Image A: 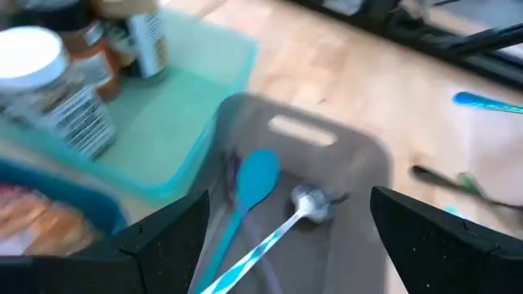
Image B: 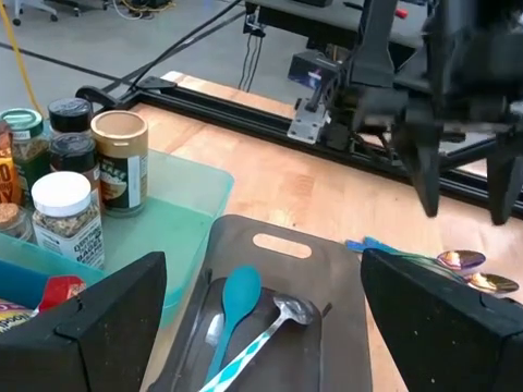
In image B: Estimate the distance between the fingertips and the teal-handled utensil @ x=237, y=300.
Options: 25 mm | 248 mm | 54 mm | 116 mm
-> 248 mm
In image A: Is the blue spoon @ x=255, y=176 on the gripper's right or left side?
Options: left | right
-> left
